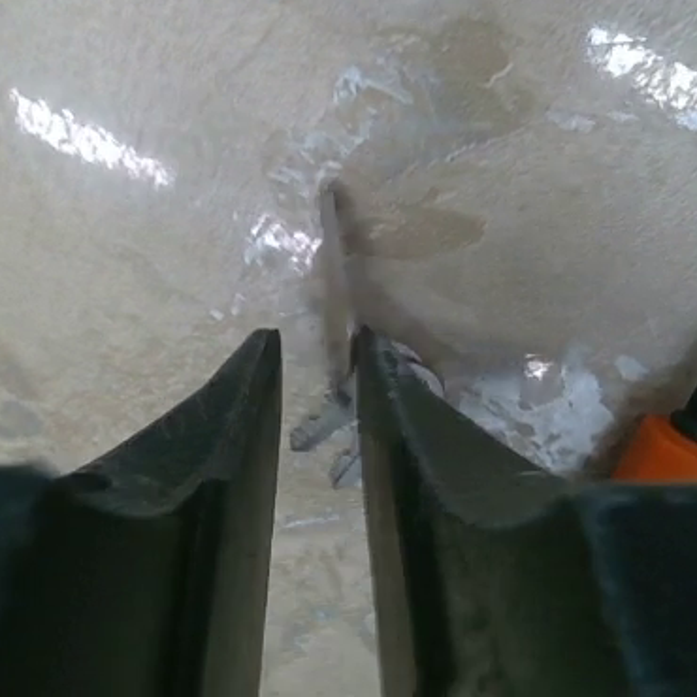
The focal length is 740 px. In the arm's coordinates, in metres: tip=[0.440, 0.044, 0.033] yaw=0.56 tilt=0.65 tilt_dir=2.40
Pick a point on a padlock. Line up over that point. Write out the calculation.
Padlock: at (679, 447)
Going straight down, the gripper lands at: (335, 313)
Gap right in the image: about 0.072 m
Gap up in the image: about -0.018 m
Image right, in the arm's axes = (cos(yaw), sin(yaw)) = (cos(0.56), sin(0.56)) = (0.847, 0.531)
Image up, in the arm's axes = (-sin(yaw), cos(yaw)) = (-0.531, 0.847)
Move = gap right * image right + gap up * image up = 0.072 * (0.847, 0.531) + (-0.018) * (-0.531, 0.847) = (0.071, 0.023) m
Goal = tip + move = (0.440, 0.044) + (0.071, 0.023) = (0.511, 0.067) m
Length of the move = sqrt(0.071^2 + 0.023^2) = 0.075 m
Lined up already (within 0.02 m)? 0.075 >= 0.02, so no
